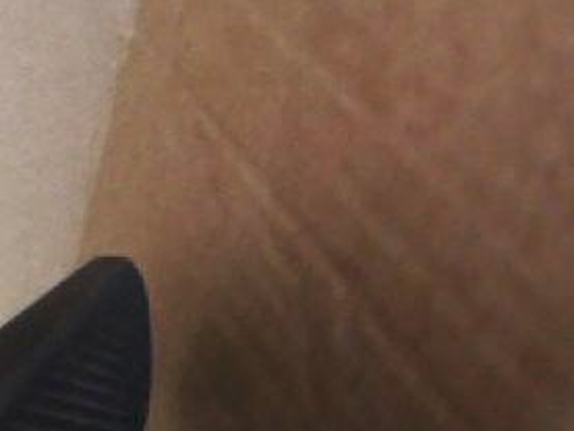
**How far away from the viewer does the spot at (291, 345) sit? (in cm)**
11.5 cm.

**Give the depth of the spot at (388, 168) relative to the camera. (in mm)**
96 mm.

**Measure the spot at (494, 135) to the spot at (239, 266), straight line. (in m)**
0.053 m.

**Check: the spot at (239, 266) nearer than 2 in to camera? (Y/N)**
N.

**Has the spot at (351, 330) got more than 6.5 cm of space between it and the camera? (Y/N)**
Y.

